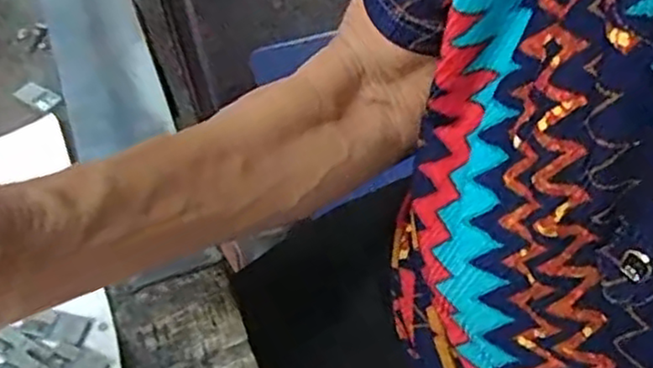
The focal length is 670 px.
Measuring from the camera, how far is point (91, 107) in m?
0.402

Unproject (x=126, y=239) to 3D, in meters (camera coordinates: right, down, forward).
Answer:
(-0.065, 0.019, 0.226)

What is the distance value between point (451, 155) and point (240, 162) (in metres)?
0.097

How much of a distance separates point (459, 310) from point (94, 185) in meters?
0.160

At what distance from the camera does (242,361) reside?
0.299 metres

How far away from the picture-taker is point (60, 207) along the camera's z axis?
0.201 metres

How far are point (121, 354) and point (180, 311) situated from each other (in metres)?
0.033

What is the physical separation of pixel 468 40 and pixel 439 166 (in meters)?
0.066

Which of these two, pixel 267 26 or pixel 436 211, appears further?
pixel 267 26

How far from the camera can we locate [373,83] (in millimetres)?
308

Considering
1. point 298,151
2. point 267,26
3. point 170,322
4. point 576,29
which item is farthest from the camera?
point 267,26

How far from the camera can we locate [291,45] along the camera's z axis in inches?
50.16

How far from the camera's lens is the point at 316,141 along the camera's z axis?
291mm

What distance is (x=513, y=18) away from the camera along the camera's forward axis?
9.94 inches

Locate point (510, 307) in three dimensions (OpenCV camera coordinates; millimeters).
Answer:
(76, 50, 266)

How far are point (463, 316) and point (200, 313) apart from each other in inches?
4.83

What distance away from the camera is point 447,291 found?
0.961ft

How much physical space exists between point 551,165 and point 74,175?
153 millimetres

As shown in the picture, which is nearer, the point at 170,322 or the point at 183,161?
the point at 183,161

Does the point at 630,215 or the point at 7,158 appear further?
the point at 7,158

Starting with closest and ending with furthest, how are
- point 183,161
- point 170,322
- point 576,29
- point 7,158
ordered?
point 576,29 → point 183,161 → point 170,322 → point 7,158

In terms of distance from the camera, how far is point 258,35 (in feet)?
4.986

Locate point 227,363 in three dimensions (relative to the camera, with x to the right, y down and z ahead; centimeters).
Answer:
(-4.4, 8.0, 29.9)
